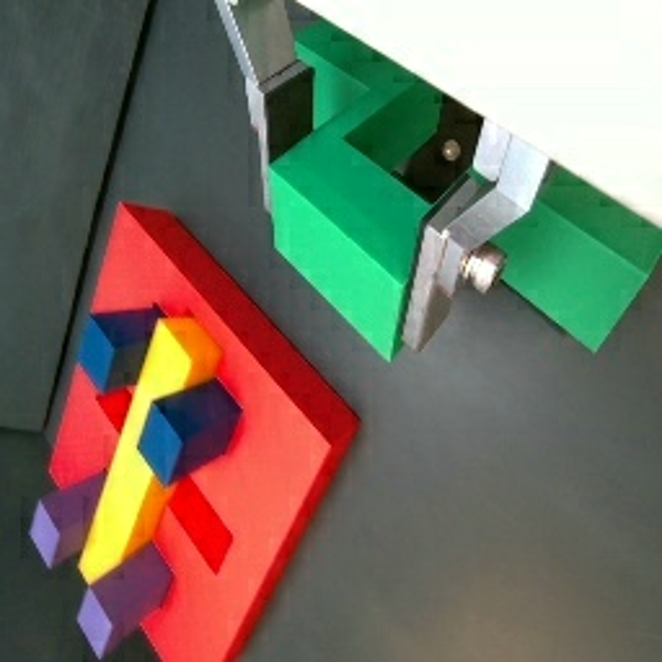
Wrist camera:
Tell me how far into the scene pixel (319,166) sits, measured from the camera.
~0.151 metres
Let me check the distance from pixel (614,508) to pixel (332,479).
~0.185 metres
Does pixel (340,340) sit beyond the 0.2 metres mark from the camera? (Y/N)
Y
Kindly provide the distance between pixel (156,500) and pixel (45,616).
~0.192 metres
